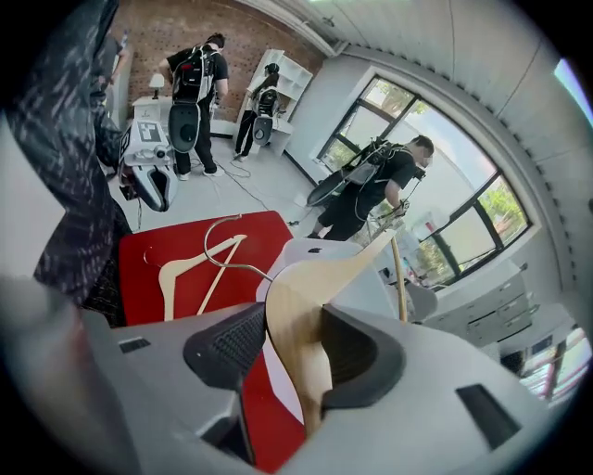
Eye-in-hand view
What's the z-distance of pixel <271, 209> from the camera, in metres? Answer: 1.909 metres
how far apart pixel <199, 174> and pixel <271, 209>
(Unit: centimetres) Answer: 113.4 centimetres
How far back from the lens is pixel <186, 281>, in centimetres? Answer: 31.5 centimetres
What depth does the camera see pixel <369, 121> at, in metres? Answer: 2.050 metres
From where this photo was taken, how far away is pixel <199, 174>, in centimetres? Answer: 162.5 centimetres
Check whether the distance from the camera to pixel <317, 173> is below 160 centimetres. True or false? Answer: False
